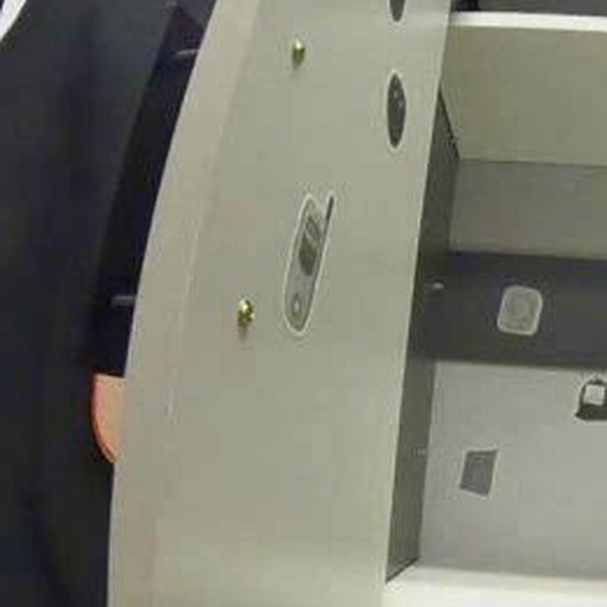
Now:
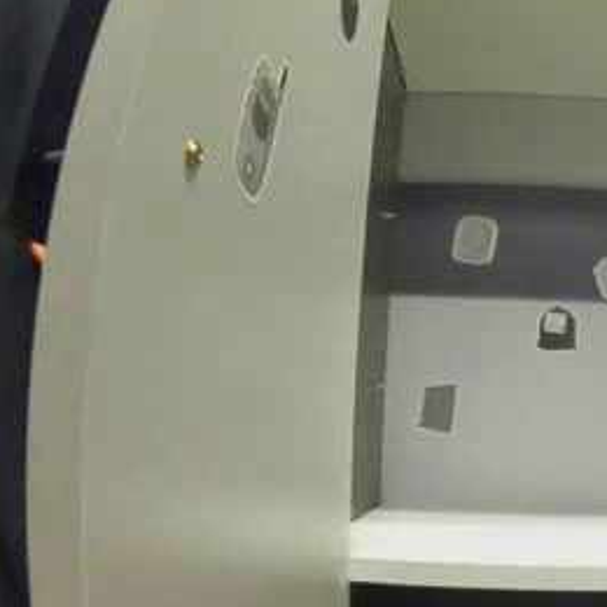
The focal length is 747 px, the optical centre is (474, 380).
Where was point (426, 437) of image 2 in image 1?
[464, 500]
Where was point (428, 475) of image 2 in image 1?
[464, 537]
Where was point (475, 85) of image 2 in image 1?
[525, 155]
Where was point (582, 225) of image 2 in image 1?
out of view
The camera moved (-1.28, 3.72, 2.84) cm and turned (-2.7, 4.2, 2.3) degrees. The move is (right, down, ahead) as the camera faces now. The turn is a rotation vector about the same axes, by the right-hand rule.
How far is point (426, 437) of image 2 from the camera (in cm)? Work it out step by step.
Match in image 1: (464, 500)
Lens distortion: too large to triangulate
Depth ~ 73.3 cm
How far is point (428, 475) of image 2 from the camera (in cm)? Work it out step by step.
Match in image 1: (464, 537)
Lens distortion: too large to triangulate
Depth ~ 73.4 cm
